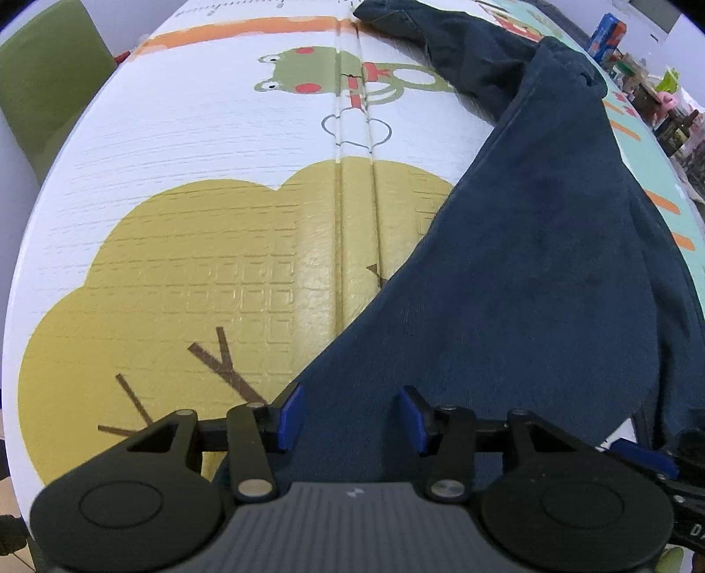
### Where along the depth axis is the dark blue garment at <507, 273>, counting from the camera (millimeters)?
184 millimeters

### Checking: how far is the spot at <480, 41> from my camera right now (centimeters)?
21.9 centimeters

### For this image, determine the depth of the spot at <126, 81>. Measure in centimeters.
24.2 centimeters

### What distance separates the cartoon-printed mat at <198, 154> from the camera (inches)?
8.1 inches

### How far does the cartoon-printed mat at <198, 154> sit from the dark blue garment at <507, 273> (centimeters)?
22.8 centimeters

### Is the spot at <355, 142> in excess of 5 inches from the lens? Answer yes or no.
Yes

